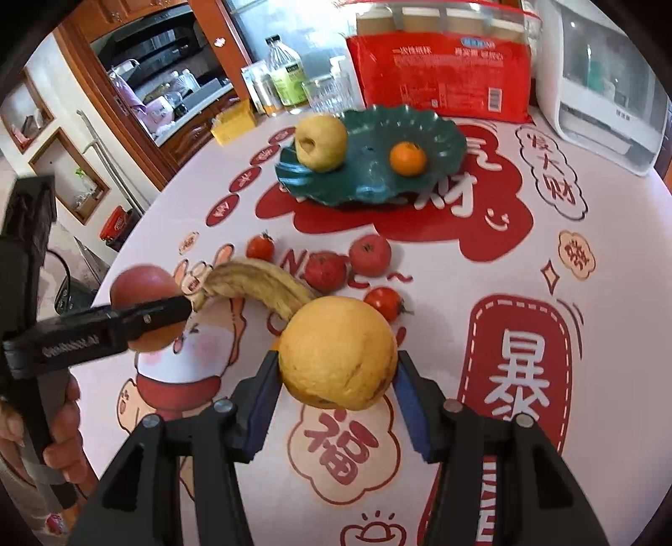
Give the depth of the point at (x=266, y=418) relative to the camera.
83 millimetres
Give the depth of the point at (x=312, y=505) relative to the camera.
132 millimetres
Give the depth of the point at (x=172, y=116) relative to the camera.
955 millimetres
